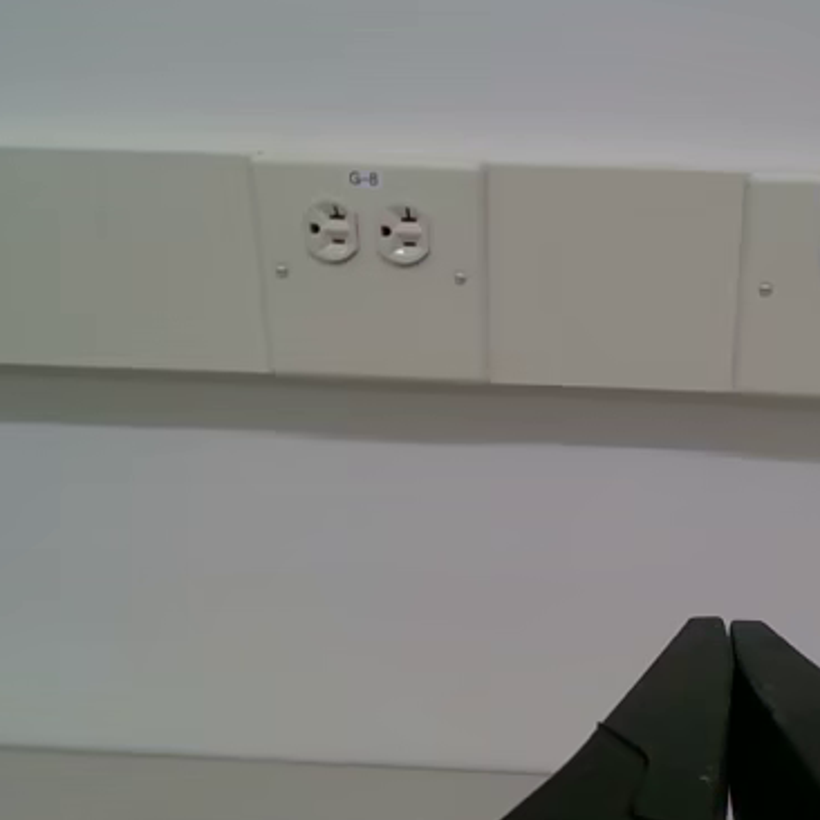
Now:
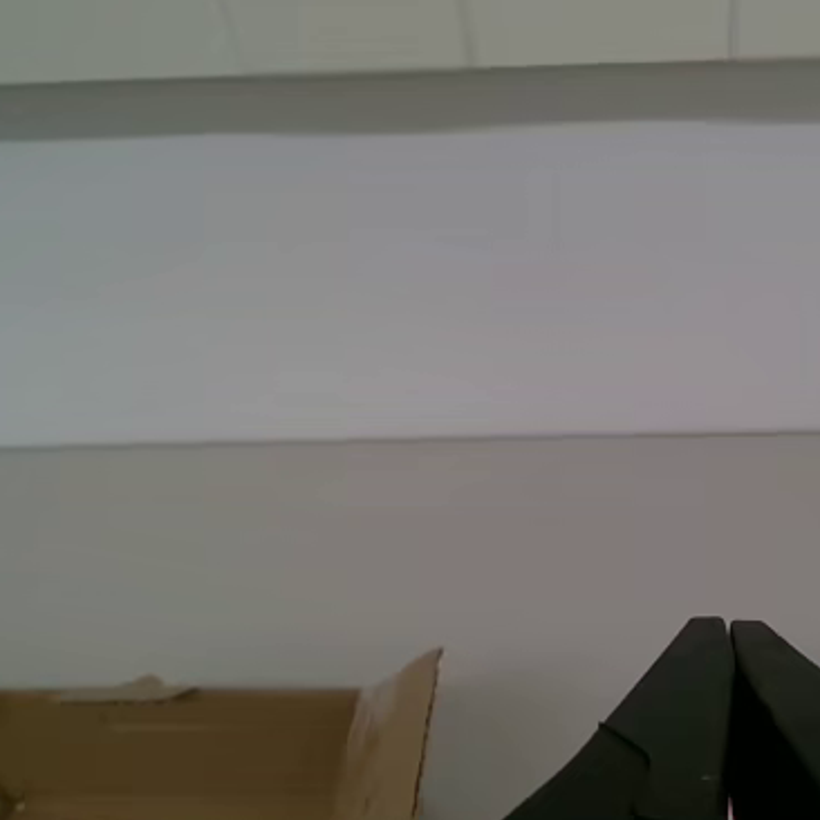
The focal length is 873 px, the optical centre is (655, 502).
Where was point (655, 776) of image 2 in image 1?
on the gripper
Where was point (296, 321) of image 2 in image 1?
[269, 613]
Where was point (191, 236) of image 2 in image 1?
[181, 519]
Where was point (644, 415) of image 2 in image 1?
hidden
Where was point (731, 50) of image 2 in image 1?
[734, 382]
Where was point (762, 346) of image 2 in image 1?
hidden
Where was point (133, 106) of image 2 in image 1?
[157, 394]
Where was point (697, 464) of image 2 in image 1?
hidden
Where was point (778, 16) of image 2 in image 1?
[779, 356]
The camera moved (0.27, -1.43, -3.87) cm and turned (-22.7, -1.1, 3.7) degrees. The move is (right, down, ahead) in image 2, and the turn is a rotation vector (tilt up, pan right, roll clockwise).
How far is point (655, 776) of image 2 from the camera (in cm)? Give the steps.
Same point in image 1: it moves with the camera, so can't triangulate
Depth ≈ 6.5 cm
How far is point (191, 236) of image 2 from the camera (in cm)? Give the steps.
Same point in image 1: (181, 519)
Lens distortion: too large to triangulate
Depth ≈ 62.1 cm
